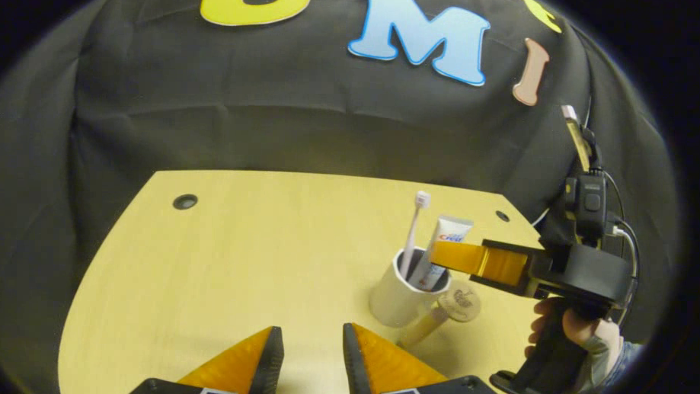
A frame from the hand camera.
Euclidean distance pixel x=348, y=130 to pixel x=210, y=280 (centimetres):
55.7
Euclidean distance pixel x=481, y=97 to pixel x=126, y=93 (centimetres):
113.3
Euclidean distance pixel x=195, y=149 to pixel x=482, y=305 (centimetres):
88.8
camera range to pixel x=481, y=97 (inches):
25.0
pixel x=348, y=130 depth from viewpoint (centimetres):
67.8
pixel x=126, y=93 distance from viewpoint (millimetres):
469
